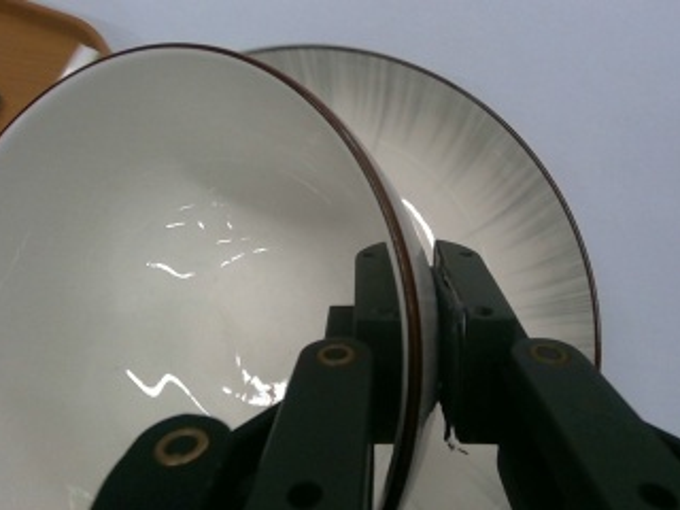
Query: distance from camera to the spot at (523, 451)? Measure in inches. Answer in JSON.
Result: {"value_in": 2.5}
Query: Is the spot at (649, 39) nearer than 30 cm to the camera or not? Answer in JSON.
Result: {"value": true}
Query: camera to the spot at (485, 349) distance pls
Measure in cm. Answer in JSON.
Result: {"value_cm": 7.3}
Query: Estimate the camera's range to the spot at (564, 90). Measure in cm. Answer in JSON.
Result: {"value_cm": 17.2}
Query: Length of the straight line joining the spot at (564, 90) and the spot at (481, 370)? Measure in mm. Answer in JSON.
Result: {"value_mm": 143}
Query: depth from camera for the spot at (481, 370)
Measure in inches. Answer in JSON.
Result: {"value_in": 2.9}
